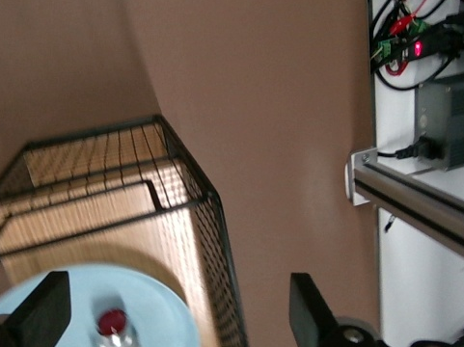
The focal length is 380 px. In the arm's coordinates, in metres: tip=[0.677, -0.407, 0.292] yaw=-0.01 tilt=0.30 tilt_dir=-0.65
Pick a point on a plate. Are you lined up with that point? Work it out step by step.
Plate: at (163, 321)
Spot straight below the gripper: (154, 207)
Gap right in the image ~ 0.006 m
Gap up in the image ~ -0.123 m
Image right, in the arm's axes = (cos(yaw), sin(yaw)) = (cos(-0.01), sin(-0.01)) = (1.000, -0.010)
Image up, in the arm's axes = (-sin(yaw), cos(yaw)) = (0.010, 1.000)
Move = gap right * image right + gap up * image up = 0.006 * (1.000, -0.010) + (-0.123) * (0.010, 1.000) = (0.005, -0.123) m
New position = tip + move = (0.677, -0.407) + (0.005, -0.123) = (0.682, -0.530) m
Distance to move = sqrt(0.005**2 + (-0.123)**2) = 0.123 m
Lined up (within 0.02 m)? 0.123 >= 0.02, so no
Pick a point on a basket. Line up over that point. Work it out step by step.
Basket: at (118, 194)
Spot straight below the gripper: (154, 207)
Gap right in the image ~ -0.023 m
Gap up in the image ~ 0.012 m
Image right, in the arm's axes = (cos(yaw), sin(yaw)) = (cos(-0.01), sin(-0.01)) = (1.000, -0.010)
Image up, in the arm's axes = (-sin(yaw), cos(yaw)) = (0.010, 1.000)
Move = gap right * image right + gap up * image up = -0.023 * (1.000, -0.010) + 0.012 * (0.010, 1.000) = (-0.023, 0.012) m
New position = tip + move = (0.677, -0.407) + (-0.023, 0.012) = (0.654, -0.395) m
Distance to move = sqrt((-0.023)**2 + 0.012**2) = 0.026 m
Lined up before moving (within 0.02 m)? 0.026 >= 0.02, so no
